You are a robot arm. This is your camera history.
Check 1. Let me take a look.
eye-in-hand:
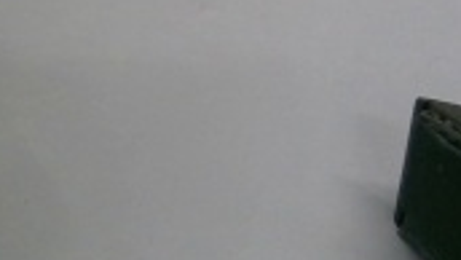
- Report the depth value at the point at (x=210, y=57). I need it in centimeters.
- Approx. 12.8 centimeters.
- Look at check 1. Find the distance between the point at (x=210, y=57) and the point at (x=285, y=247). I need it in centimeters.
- Approx. 4.5 centimeters.
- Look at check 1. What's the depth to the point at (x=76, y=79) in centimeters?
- Approx. 12.0 centimeters.
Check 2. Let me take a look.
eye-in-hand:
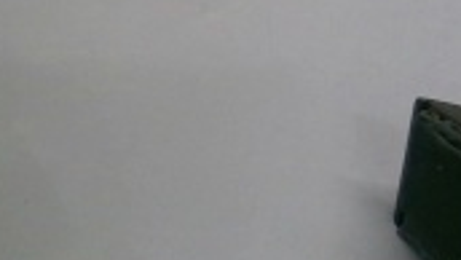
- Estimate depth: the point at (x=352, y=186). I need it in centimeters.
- Approx. 11.4 centimeters.
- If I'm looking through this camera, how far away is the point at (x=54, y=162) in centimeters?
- Approx. 10.7 centimeters.
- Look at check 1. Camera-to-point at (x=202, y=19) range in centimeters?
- Approx. 13.5 centimeters.
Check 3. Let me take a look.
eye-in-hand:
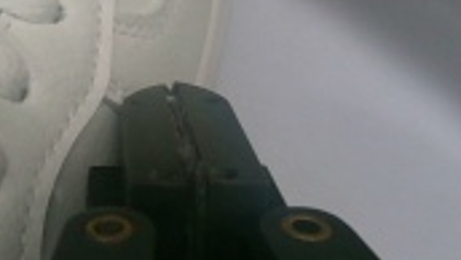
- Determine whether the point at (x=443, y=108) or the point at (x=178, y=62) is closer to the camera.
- The point at (x=178, y=62).
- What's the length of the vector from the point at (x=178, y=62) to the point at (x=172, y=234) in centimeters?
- Approx. 6.7 centimeters.
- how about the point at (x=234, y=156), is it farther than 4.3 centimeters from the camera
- Yes.
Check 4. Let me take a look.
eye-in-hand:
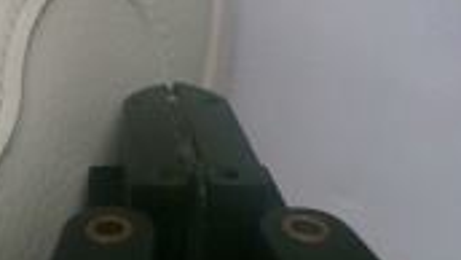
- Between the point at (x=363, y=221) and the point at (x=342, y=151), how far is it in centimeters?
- Approx. 1.8 centimeters.
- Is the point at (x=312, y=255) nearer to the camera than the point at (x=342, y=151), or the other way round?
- The point at (x=312, y=255).
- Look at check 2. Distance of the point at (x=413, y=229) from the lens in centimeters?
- Approx. 9.3 centimeters.
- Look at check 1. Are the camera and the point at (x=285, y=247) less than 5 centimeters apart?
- No.
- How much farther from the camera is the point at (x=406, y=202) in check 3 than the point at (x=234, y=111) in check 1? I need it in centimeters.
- 4.1 centimeters.
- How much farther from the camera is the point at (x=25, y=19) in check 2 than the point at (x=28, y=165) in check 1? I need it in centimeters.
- 2.3 centimeters.
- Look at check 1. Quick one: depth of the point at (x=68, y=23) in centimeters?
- Approx. 12.9 centimeters.
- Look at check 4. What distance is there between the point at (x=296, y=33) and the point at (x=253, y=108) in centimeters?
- Approx. 2.5 centimeters.
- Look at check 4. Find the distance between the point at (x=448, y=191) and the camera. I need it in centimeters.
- Approx. 15.9 centimeters.
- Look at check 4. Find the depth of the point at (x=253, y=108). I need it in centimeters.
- Approx. 16.2 centimeters.
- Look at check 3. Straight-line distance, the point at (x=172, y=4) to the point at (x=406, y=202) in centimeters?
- Approx. 7.9 centimeters.
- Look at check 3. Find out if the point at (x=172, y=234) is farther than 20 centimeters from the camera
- No.
